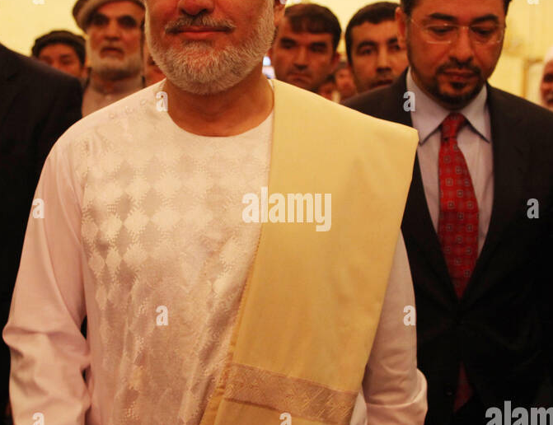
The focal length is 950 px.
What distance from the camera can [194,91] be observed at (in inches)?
69.7

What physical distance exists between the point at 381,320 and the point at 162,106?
60 cm

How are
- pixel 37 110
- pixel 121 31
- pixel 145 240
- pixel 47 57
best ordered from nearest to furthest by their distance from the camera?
pixel 145 240 → pixel 37 110 → pixel 121 31 → pixel 47 57

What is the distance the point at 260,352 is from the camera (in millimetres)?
1674

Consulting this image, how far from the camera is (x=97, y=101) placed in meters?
3.94

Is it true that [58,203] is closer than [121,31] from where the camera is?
Yes

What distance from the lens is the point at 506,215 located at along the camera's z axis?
7.73ft

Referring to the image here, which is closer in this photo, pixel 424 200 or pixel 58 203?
pixel 58 203

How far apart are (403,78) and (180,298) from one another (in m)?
1.13

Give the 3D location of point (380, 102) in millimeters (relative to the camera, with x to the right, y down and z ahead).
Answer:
(275, -290, 2533)

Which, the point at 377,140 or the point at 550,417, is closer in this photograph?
the point at 377,140

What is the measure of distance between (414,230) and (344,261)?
596 millimetres

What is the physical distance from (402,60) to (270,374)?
2.44 meters

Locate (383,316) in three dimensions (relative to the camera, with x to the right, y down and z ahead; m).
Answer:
(0.21, 0.21, 1.88)

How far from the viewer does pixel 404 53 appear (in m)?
3.97

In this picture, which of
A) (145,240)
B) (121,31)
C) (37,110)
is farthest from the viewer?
(121,31)

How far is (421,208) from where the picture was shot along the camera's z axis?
2332 mm

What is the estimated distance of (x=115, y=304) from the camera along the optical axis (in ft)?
5.66

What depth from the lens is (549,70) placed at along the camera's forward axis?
16.6 ft

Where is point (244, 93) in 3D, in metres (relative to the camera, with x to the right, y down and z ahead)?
(-0.06, -0.23, 1.83)

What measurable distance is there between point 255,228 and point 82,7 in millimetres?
2903

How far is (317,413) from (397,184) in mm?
468

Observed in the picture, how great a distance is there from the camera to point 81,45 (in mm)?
5000
